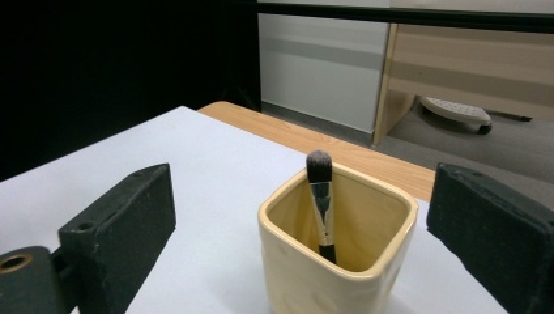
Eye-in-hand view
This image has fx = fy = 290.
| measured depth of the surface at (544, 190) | 121 centimetres. |
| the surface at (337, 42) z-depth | 139 centimetres. |
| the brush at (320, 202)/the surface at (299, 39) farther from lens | The surface at (299, 39). |
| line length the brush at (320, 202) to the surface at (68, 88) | 104 centimetres. |
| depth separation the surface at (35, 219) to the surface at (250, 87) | 129 centimetres. |
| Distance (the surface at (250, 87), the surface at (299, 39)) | 37 centimetres. |
